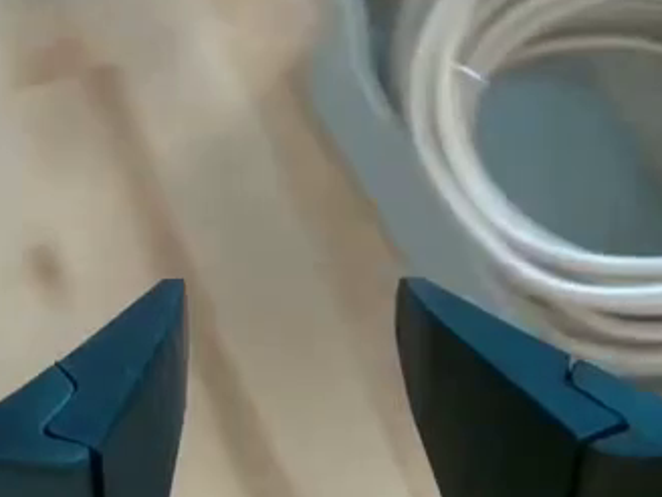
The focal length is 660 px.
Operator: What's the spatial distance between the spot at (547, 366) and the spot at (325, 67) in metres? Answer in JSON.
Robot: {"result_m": 0.172}
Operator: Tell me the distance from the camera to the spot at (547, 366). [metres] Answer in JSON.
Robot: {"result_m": 0.082}
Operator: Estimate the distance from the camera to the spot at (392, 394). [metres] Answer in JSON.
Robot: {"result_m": 0.255}
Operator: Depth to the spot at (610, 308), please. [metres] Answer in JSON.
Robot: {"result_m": 0.194}
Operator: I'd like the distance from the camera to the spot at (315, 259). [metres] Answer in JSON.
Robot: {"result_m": 0.255}
